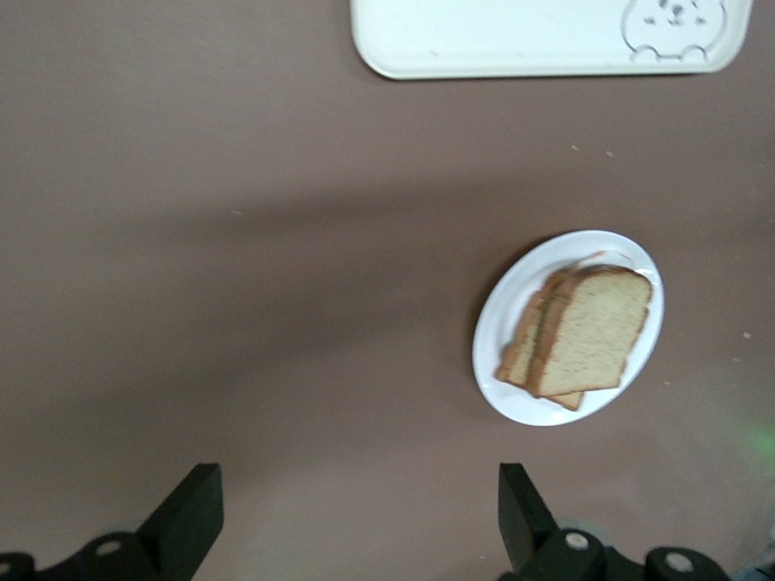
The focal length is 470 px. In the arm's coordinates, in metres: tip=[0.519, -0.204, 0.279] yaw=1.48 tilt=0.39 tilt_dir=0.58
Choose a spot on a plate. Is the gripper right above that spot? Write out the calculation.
Plate: at (494, 345)
Where the gripper would land: (300, 253)
Error right in the picture ≈ 0.185 m
Error up in the picture ≈ -0.111 m
Picture right, in the arm's axes = (cos(yaw), sin(yaw)) = (cos(1.48), sin(1.48)) = (0.091, 0.996)
Picture up, in the arm's axes = (-sin(yaw), cos(yaw)) = (-0.996, 0.091)
Move = error right * picture right + error up * picture up = 0.185 * (0.091, 0.996) + (-0.111) * (-0.996, 0.091) = (0.127, 0.174) m
Target = tip + move = (0.519, -0.204) + (0.127, 0.174) = (0.646, -0.030) m
Distance to move = sqrt(0.127^2 + 0.174^2) = 0.215 m
Lined up (within 0.02 m)? 0.215 >= 0.02, so no
